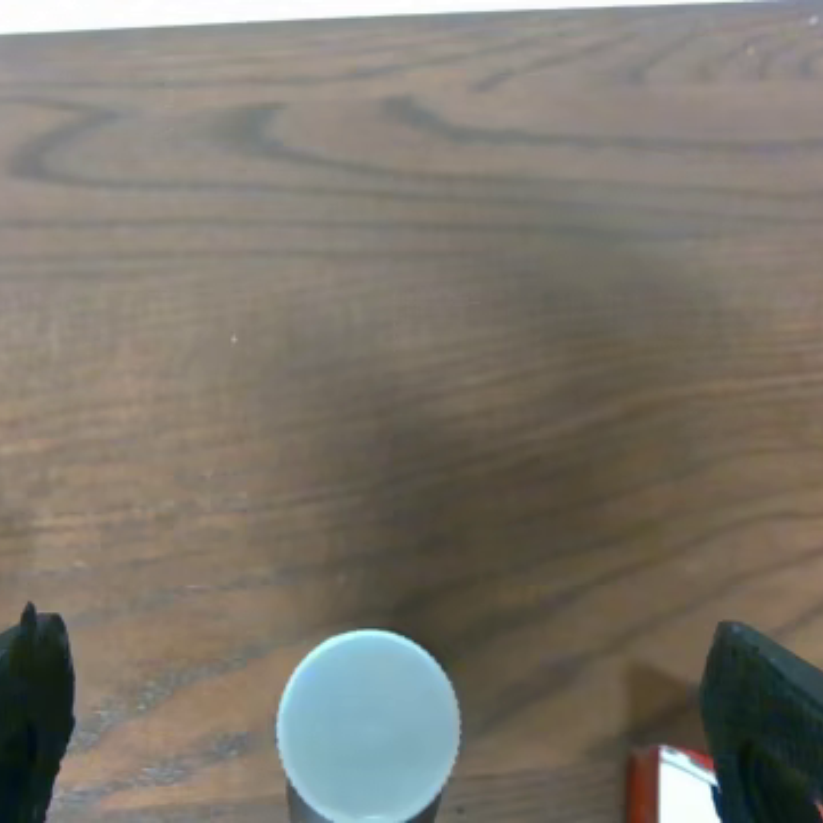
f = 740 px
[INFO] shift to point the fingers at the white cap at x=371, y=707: left: 0 centimeters, then down: 2 centimeters
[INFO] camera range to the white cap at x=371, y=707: 12 centimeters
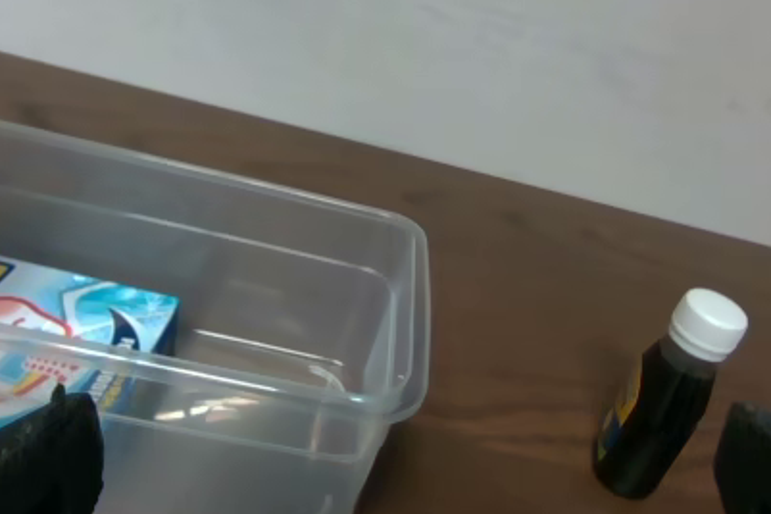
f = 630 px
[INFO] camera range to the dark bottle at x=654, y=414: 30 centimeters
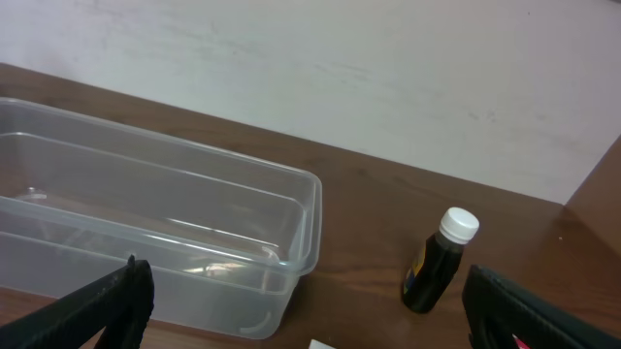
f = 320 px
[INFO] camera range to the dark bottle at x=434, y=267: 29 centimeters
